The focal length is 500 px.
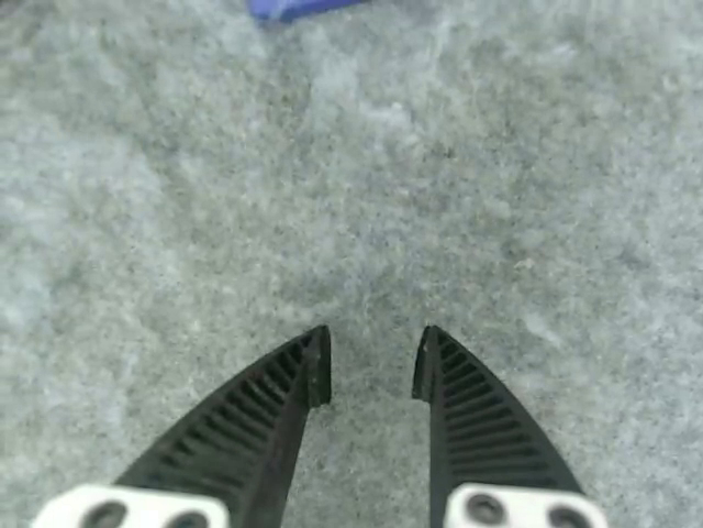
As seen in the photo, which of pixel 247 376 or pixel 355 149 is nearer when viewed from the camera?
pixel 247 376

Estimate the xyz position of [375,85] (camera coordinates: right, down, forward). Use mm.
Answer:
(8, -45, 132)

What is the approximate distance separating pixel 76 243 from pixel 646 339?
0.159 metres

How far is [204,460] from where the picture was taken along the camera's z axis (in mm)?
84

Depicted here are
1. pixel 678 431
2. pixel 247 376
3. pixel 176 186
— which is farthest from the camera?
pixel 678 431

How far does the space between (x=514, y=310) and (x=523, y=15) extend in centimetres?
8.1

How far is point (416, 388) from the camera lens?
13.2 cm

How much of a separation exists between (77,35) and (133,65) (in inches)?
0.57

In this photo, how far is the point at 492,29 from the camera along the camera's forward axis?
0.136m

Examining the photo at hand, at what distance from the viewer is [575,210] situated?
0.469 feet

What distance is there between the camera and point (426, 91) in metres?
0.134

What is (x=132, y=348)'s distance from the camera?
0.412 ft

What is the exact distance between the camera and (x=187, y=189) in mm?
126

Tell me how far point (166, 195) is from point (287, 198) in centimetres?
3.0

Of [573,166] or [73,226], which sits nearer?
[73,226]

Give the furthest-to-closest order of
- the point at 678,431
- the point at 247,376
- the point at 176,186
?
the point at 678,431 > the point at 176,186 > the point at 247,376

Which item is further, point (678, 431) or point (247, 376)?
point (678, 431)

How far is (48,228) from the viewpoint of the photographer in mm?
122

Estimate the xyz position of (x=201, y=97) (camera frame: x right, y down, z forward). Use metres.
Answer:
(-0.036, -0.041, 0.126)

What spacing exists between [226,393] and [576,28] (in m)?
0.132

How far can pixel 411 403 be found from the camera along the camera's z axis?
13.7cm

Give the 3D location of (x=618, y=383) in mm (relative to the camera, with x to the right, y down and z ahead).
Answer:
(80, 37, 147)
